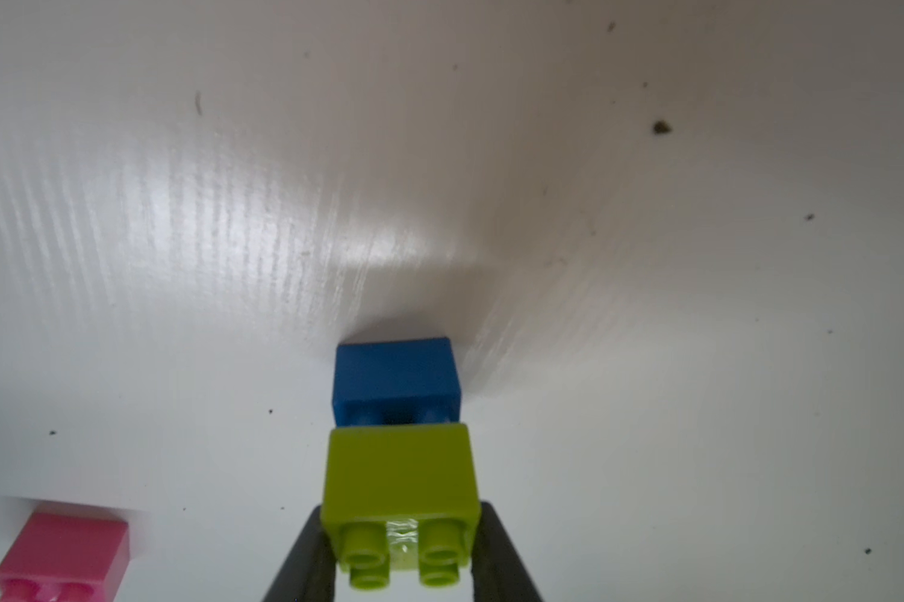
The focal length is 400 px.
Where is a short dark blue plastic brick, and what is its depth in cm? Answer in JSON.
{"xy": [396, 378], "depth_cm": 10.4}
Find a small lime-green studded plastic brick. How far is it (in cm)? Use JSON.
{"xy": [398, 478], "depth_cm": 8.4}
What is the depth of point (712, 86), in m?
0.08
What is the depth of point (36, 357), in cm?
10.5
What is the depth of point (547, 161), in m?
0.09
